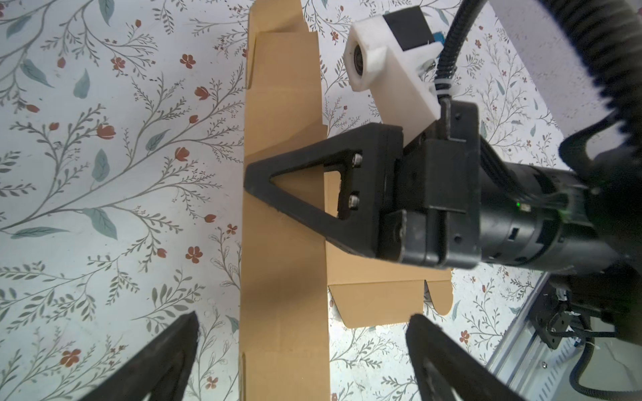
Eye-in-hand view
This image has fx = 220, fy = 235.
Please say distance from gripper finger tip until the cardboard @ [378, 290].
Options: 31.8 cm | 20.9 cm
=> 20.9 cm
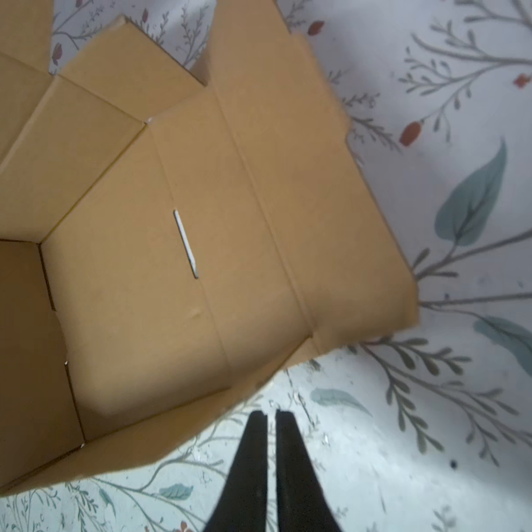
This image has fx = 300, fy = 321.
Please say distance from gripper finger tip until the box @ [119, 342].
Options: 5.2 cm | 8.3 cm | 13.3 cm
=> 13.3 cm
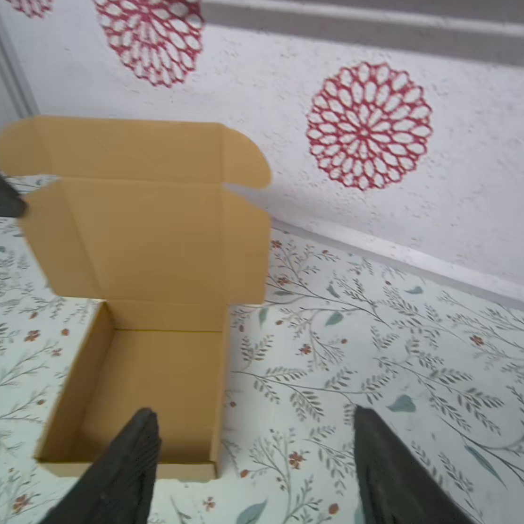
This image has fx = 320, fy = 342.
Please say distance from gripper finger tip until the tan-brown cardboard paper box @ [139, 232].
Options: 25.1 cm | 36.7 cm | 53.5 cm | 17.2 cm
=> 25.1 cm
